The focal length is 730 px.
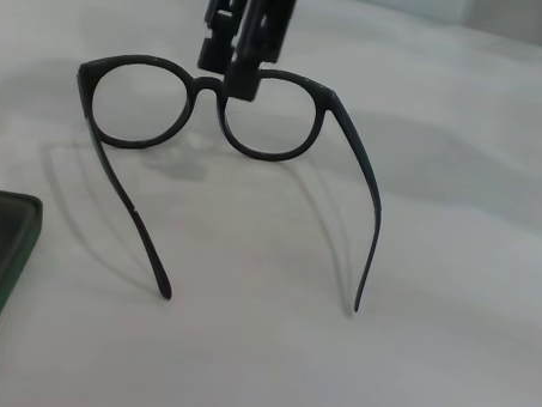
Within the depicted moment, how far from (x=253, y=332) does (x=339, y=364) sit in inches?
1.44

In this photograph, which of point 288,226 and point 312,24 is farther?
point 312,24

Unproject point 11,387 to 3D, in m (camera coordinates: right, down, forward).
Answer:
(-0.089, 0.063, 0.248)

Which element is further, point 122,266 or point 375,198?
point 375,198

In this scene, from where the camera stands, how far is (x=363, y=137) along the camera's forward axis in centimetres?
49.4

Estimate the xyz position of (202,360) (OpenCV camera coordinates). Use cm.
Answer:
(-2.6, 6.0, 27.8)

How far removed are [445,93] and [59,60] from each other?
0.305 metres

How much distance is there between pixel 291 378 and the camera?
280 mm

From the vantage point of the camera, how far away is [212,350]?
0.934ft

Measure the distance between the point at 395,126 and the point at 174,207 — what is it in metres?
0.213

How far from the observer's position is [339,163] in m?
0.451

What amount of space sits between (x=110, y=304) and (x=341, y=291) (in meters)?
0.105

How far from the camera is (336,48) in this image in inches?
25.88

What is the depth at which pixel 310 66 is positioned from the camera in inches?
23.68

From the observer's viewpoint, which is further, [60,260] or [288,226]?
[288,226]

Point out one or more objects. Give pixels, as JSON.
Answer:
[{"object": "glasses", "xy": [267, 121]}]

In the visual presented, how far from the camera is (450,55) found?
0.699 meters

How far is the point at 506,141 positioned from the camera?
536 mm
